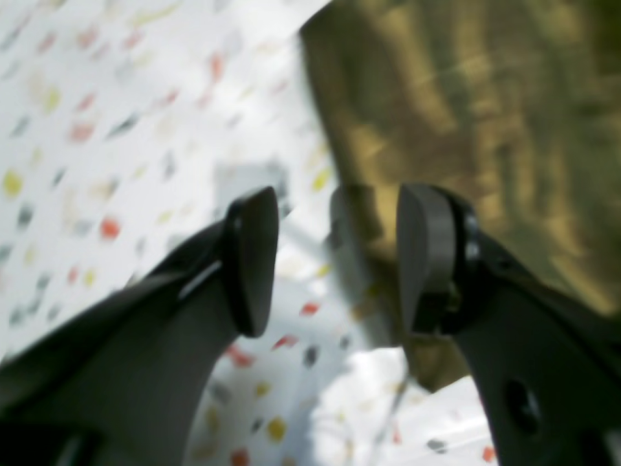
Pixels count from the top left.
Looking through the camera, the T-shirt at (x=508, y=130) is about 17.6 cm away.
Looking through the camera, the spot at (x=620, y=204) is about 16.4 cm away.
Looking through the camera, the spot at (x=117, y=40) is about 20.9 cm away.
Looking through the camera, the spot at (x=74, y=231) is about 20.7 cm away.
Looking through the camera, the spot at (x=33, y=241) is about 21.0 cm away.
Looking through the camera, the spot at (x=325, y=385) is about 18.4 cm away.
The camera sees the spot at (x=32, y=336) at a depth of 20.6 cm.
